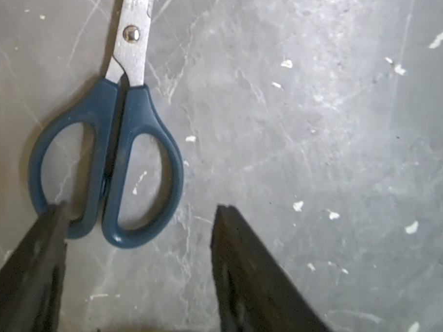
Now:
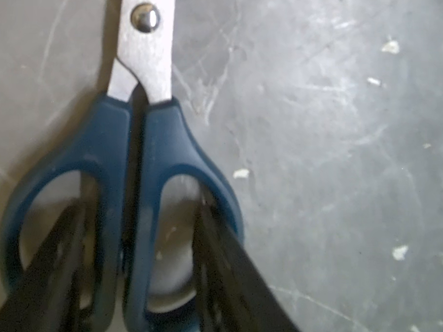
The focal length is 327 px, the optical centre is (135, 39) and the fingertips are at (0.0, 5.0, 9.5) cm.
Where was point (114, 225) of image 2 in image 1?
[101, 162]
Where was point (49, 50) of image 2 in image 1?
[75, 48]
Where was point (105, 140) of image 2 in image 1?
[100, 104]
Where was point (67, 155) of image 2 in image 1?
[77, 112]
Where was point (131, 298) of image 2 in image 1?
[107, 212]
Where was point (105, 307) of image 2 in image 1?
[89, 218]
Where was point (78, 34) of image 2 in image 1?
[93, 40]
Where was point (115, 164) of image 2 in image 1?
[105, 121]
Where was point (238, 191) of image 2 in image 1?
[185, 150]
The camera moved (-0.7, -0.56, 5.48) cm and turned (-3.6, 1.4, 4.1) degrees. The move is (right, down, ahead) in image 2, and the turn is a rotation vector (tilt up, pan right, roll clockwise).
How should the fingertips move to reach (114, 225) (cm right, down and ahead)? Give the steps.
Same point in image 1: (101, 162)
Lens distortion: small
With the camera's turn undone = (101, 162) rotated by (3.6, -1.4, -4.1) degrees = (102, 142)
Disparity in y = 142 − 225 = -83 px
Pixels from centre = 142 − 39 = 103 px
Depth = (focal length × move down − pixels from centre × move ahead) / disparity = (327 × (-0.56) − 103 × 5.48) / (-83) = (-183.12 − 564.44) / (-83) = -747.56 / (-83) = 9.0 cm
Right of the camera ≈ -0.6 cm
Down from the camera ≈ 4.8 cm
From the fingertips = (right, down, depth) − fingertips = (-0.6, 4.8, 9.0) − (0.0, 5.0, 9.5) = (-0.6, -0.2, -0.5) cm
Would the fingertips close on that exact spot? yes
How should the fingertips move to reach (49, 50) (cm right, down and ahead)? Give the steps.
Same point in image 1: (75, 48)
Lens distortion: small
With the camera's turn undone = (75, 48) rotated by (3.6, -1.4, -4.1) degrees = (67, 32)
Disparity in x = 67 − 49 = 18 px
Pixels from centre = 67 − 135 = -68 px
Depth = (focal length × move right − pixels from centre × move ahead) / disparity = (327 × (-0.7) − (-68) × 5.48) / 18 = (-228.9 − (-372.64)) / 18 = 143.74 / 18 = 8.0 cm
Right of the camera = (x − centre x) × depth / focal length = (49 − 135) × 8.0 / 327 = -2.1 cm
Down from the camera = (y − centre y) × depth / focal length = (50 − 39) × 8.0 / 327 = 0.3 cm
From the fingertips = (right, down, depth) − fingertips = (-2.1, 0.3, 8.0) − (0.0, 5.0, 9.5) = (-2.1, -4.7, -1.5) cm
Would the fingertips close on that exact spot? no
